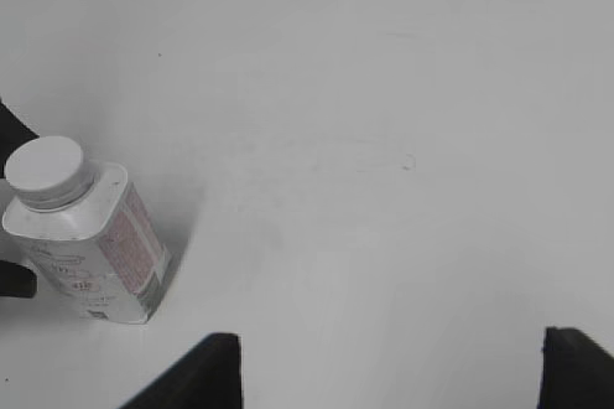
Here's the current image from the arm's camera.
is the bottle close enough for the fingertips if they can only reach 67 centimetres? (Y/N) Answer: Y.
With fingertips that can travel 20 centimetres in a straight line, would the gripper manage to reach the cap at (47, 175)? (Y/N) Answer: N.
